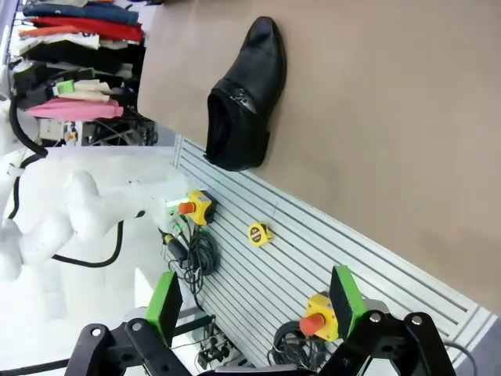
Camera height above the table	36.0 centimeters
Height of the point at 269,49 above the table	3.0 centimeters
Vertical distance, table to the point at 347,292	25.9 centimeters
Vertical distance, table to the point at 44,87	35.2 centimeters
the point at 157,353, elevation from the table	33.3 centimeters
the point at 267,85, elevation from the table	3.4 centimeters
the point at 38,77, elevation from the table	36.6 centimeters
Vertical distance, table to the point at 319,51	0.0 centimeters
